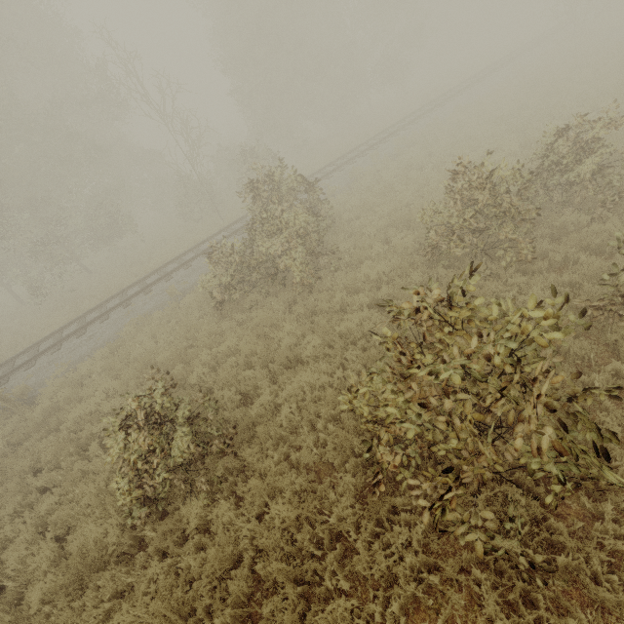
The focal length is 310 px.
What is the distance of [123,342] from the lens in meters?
11.6

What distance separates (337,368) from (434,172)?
11142mm

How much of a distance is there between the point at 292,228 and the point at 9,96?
69.6 ft

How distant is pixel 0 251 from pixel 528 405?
2791cm

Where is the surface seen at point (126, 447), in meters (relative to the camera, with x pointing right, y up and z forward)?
(-3.20, -2.33, 5.38)

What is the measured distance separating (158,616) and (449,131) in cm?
2197

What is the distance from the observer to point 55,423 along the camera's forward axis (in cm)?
930

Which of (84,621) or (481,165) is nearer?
(84,621)

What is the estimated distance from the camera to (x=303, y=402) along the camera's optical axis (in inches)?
268

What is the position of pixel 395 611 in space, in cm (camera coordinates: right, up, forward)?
(99, -355, 370)

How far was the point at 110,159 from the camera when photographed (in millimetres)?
24344

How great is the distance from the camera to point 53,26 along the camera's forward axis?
21406 millimetres

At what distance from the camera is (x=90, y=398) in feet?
31.7

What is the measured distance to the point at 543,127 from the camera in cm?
1348

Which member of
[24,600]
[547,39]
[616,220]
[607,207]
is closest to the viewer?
[24,600]

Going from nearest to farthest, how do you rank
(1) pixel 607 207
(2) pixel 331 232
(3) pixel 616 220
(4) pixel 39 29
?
(3) pixel 616 220 → (1) pixel 607 207 → (2) pixel 331 232 → (4) pixel 39 29

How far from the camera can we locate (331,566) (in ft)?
14.2

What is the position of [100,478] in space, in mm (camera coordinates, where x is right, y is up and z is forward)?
(-4588, -3613, 6781)

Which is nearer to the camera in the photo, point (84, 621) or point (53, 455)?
point (84, 621)

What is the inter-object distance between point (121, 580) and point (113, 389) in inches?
236

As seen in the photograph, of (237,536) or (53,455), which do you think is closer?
(237,536)

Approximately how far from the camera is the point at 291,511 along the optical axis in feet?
16.3
